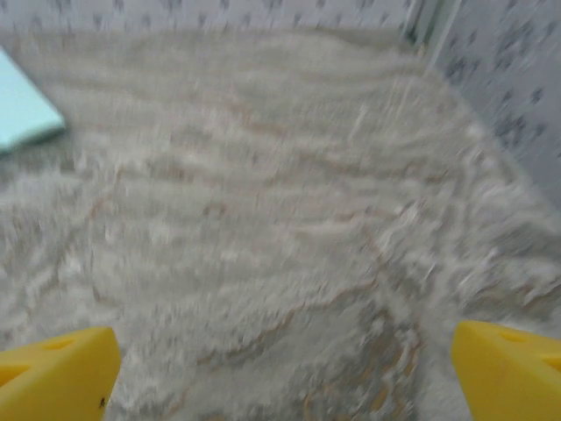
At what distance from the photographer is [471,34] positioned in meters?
0.388

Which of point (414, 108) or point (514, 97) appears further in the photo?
point (514, 97)

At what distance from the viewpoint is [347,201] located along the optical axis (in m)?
0.237

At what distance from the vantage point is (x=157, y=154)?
25.3 centimetres

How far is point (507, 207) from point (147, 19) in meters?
0.411

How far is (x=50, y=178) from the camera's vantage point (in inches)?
9.13

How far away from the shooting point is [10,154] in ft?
0.796

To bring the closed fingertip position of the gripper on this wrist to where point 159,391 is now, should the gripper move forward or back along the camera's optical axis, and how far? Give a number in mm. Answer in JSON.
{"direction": "forward", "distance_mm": 64}

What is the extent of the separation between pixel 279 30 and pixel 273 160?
0.713 ft

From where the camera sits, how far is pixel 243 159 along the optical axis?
255 mm

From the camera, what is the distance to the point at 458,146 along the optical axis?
28.3 cm

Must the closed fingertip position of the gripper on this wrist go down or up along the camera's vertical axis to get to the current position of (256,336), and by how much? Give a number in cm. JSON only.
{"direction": "down", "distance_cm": 2.9}

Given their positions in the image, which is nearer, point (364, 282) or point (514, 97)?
point (364, 282)

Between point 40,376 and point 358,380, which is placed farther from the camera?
point 358,380

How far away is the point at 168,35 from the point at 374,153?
262 millimetres

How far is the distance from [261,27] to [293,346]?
0.359 m

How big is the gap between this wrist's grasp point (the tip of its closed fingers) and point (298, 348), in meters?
0.087

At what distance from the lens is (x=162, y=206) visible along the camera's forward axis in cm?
22.3

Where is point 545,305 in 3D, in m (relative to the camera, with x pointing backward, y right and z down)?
(-0.197, 0.153, 0.055)

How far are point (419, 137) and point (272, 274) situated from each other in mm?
179

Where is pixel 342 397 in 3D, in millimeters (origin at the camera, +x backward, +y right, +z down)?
(-160, 29, 88)

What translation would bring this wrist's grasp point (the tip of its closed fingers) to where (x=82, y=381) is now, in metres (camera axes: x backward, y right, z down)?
(0.014, -0.048, 0.005)

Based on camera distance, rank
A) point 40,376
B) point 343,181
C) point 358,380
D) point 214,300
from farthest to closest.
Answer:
point 343,181 > point 214,300 > point 358,380 > point 40,376

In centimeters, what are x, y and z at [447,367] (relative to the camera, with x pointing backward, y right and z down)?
(-17.2, 8.4, 7.9)

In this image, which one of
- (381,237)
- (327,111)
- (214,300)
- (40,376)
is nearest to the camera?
(40,376)

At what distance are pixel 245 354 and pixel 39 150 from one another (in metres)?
0.212

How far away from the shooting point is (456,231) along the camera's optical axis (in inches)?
8.91
